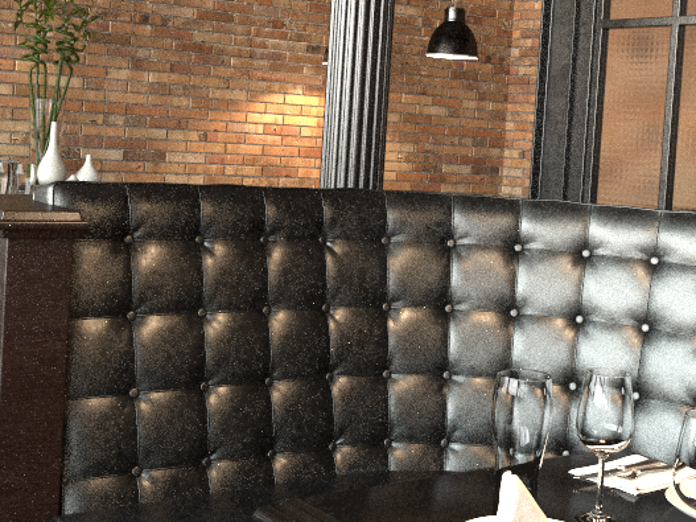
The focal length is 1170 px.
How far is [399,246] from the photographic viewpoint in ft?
10.2

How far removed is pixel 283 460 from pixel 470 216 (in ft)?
2.64

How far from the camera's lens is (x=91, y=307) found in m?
2.66

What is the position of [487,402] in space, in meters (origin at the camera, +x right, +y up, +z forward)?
(0.37, -0.37, 3.08)

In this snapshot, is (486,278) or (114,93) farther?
(114,93)

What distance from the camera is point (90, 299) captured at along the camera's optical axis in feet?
8.71

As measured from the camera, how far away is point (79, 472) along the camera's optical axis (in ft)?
8.62

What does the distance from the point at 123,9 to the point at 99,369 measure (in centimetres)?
507

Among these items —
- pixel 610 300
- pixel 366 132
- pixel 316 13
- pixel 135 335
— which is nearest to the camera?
pixel 135 335

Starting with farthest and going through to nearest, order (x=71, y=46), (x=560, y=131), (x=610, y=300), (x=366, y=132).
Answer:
(x=71, y=46) → (x=560, y=131) → (x=366, y=132) → (x=610, y=300)

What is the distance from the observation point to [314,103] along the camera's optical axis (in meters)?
8.16

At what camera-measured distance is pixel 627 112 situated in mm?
3754

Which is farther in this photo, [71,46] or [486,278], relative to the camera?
[71,46]

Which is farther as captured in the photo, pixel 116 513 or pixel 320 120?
pixel 320 120

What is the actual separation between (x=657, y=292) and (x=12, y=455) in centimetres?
159

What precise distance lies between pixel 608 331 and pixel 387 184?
5649 millimetres

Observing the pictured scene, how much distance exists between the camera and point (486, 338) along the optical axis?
3.09m

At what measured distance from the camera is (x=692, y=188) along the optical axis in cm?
354

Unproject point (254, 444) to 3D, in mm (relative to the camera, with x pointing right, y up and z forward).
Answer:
(-223, -438, 2860)

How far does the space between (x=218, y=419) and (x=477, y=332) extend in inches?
28.8

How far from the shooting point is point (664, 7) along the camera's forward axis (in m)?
3.62

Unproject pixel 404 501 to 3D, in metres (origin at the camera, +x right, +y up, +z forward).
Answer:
(0.09, -0.40, 1.97)

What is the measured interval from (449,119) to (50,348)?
6.60 metres
